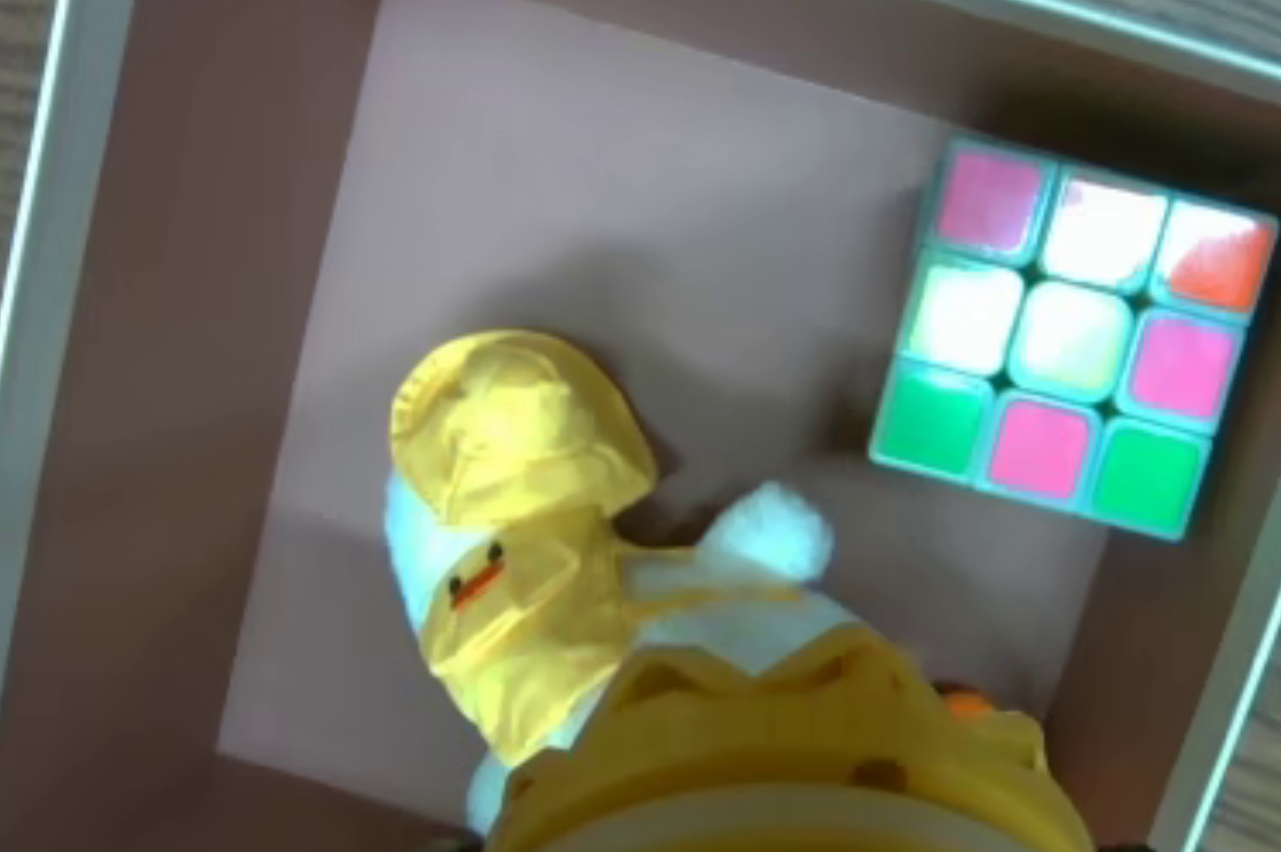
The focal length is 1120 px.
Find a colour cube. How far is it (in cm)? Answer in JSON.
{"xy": [1086, 269], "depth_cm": 18.6}
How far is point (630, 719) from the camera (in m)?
0.08
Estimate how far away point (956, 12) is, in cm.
16.1
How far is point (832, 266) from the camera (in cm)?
24.4
